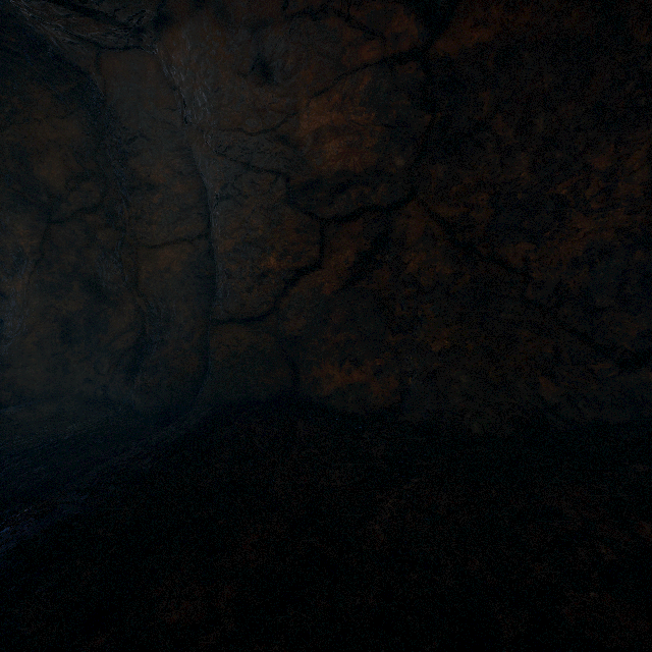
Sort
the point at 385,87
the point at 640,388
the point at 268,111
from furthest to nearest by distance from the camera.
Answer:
the point at 268,111
the point at 385,87
the point at 640,388

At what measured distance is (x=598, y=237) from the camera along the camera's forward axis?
3.59 m

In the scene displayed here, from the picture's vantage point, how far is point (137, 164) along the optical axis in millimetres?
4758

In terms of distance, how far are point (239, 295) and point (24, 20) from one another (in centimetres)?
388

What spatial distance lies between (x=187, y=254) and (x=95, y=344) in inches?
95.5

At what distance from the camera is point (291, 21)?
3475mm

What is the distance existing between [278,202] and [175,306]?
223 cm

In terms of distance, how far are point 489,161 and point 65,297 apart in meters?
6.66

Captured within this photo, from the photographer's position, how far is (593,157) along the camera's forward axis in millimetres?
3389

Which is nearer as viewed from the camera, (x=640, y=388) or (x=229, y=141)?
(x=640, y=388)

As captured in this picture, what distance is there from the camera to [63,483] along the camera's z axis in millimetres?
2984

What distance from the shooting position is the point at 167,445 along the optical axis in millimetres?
3068

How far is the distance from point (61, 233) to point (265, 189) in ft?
12.6

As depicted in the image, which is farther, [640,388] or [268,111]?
[268,111]

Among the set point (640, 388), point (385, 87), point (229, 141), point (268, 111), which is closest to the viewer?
point (640, 388)

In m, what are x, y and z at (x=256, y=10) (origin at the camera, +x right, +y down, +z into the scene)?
(-0.74, -3.33, 3.45)

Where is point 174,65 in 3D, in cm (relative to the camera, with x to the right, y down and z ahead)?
(-186, -320, 400)

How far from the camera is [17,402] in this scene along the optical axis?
5078mm

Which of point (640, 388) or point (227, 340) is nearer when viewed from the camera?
point (640, 388)

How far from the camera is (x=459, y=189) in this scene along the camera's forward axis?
3.69 metres

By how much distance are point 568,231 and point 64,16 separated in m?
5.85

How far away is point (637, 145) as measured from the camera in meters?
3.22

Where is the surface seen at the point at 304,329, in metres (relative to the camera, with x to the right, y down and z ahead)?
(-0.30, 0.05, 4.43)
